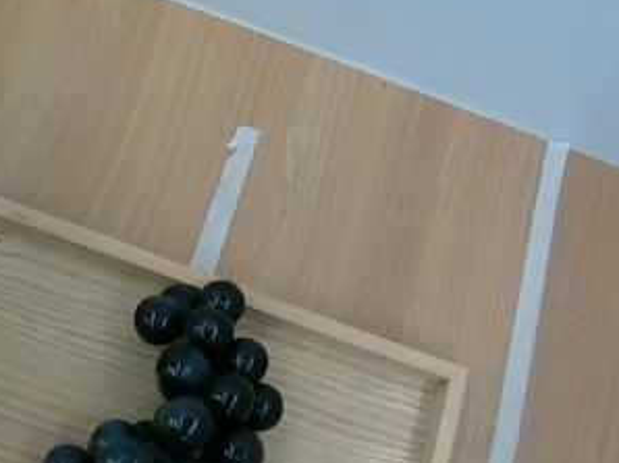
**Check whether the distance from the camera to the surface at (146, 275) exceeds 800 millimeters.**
no

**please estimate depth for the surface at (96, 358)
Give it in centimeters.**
34.7 centimeters

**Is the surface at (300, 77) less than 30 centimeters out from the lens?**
no

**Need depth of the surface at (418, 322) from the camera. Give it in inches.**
15.9 inches

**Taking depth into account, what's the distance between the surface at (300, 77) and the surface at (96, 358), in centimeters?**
18.8 centimeters

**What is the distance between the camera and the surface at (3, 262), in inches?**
13.9 inches

